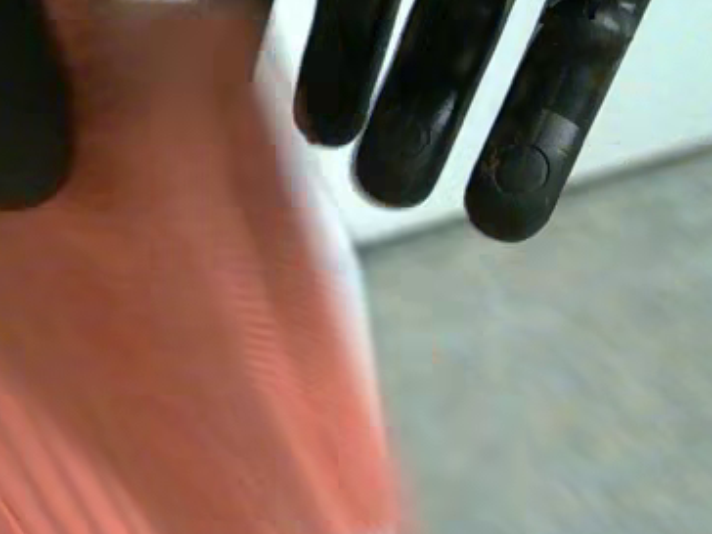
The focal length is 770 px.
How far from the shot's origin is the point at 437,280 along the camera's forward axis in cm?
82.3

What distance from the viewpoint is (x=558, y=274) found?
77.8 cm

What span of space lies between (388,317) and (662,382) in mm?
264

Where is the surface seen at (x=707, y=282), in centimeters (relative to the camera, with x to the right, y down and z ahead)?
(30.9, 1.3, 72.1)

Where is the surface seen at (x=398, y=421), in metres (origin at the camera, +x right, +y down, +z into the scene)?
(0.037, 0.143, 0.732)

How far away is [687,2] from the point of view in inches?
26.73

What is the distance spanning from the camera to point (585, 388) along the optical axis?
69.4cm

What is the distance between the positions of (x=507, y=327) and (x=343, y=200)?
0.683ft

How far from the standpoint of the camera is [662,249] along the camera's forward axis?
0.759 metres

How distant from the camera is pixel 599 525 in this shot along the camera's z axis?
0.619 metres

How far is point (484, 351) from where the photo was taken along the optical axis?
0.750m

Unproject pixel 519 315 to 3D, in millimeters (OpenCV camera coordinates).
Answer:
(154, 46, 764)

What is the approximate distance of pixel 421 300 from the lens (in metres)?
0.815

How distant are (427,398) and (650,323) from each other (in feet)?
0.679

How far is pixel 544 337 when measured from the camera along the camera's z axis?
0.738 meters

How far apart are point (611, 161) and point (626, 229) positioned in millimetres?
74
